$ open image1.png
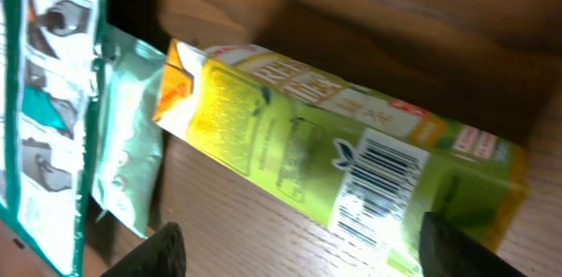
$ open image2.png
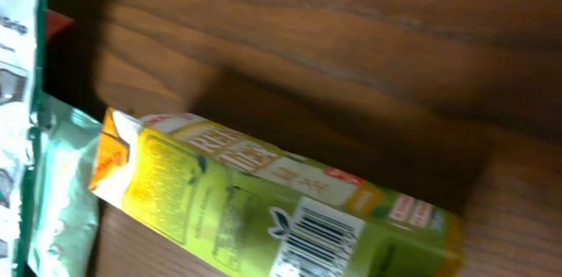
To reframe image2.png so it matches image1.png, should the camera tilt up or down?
down
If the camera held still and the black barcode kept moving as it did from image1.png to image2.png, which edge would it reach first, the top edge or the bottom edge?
the bottom edge
